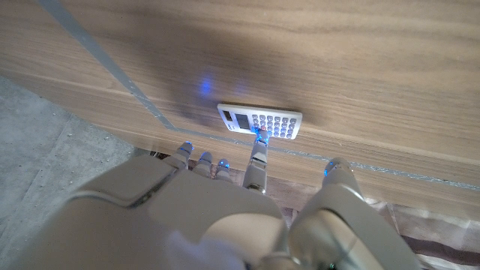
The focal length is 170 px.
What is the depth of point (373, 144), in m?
0.187
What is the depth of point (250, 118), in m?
0.177
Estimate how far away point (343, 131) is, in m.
0.176
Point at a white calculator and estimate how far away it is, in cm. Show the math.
Location: (245, 118)
Edge pixels: (221, 116), (299, 126)
Span in pixels = sqrt((299 - 221)^2 + (126 - 116)^2) = 79 px
Actual span: about 8.4 cm
Distance = focal length * actual span / span in pixels = 170 * 8.4 / 79 = 18.1 cm
